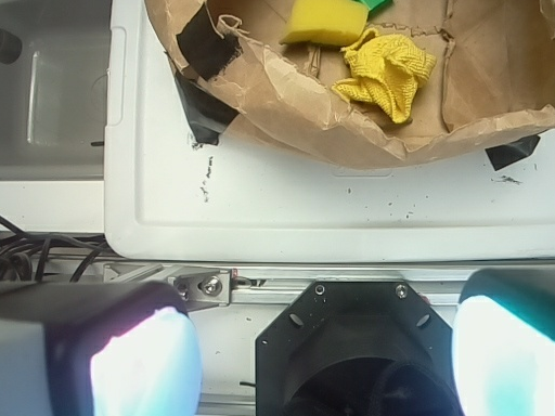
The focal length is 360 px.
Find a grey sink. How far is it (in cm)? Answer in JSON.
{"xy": [47, 98], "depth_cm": 36.2}
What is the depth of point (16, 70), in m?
0.35
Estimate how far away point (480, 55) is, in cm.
28.6
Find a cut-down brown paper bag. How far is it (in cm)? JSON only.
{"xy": [308, 118], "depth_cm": 16.6}
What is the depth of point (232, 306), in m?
0.28
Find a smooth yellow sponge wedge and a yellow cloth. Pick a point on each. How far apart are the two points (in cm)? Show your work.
Smooth yellow sponge wedge: pixel (323, 17), depth ≈ 25.8 cm
Yellow cloth: pixel (387, 76), depth ≈ 23.9 cm
Offset across the image ≈ 6.4 cm
Depth offset = 25.8 - 23.9 = 1.9 cm
Straight-line distance = √(offset across the image² + depth offset²) = √(6.4² + 1.9²) = 6.7 cm
